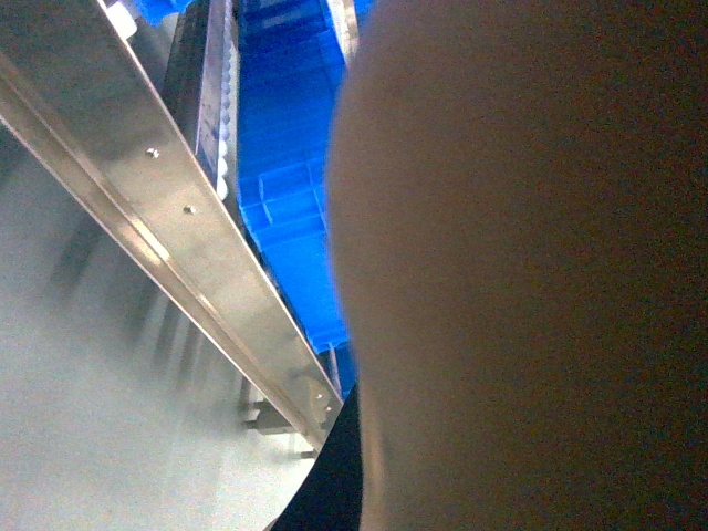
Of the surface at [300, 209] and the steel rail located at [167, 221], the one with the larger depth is the surface at [300, 209].
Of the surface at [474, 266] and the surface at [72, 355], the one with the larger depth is the surface at [72, 355].
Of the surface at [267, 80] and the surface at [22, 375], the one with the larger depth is the surface at [267, 80].
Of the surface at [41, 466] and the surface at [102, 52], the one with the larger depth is the surface at [41, 466].
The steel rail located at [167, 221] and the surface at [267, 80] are 38.7 centimeters apart.
